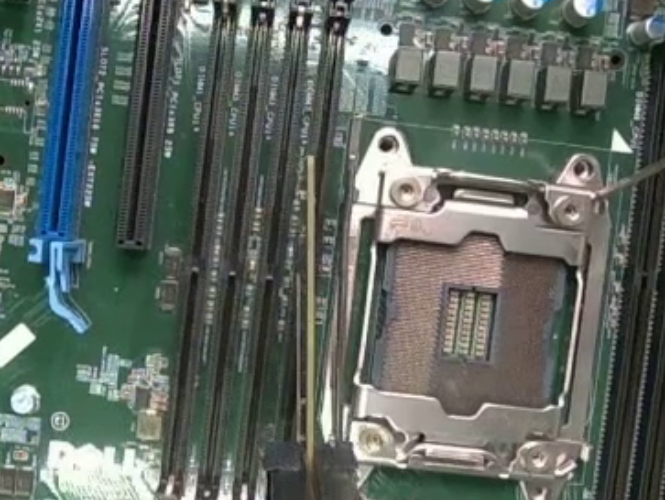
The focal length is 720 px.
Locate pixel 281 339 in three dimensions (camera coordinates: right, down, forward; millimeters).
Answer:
(-15, 25, 201)

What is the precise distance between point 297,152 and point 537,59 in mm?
73

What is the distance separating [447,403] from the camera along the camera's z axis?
0.206 metres

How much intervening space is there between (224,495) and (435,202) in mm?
101

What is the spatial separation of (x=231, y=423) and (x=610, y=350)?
0.111 m

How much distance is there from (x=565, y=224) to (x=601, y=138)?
0.095ft

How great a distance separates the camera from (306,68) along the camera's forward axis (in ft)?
0.657

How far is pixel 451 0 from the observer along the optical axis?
0.206 m

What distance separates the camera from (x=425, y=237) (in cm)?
20.1

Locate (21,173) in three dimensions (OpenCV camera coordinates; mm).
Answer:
(-87, -21, 194)

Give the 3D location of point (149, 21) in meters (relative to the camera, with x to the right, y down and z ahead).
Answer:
(-0.049, -0.061, 0.189)

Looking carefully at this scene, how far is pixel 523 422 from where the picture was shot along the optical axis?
0.208 m

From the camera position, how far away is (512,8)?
20.7 centimetres

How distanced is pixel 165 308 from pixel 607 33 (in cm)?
14.8

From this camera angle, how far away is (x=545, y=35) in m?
0.209

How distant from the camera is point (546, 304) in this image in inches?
8.24

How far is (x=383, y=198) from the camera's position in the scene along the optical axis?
0.658ft
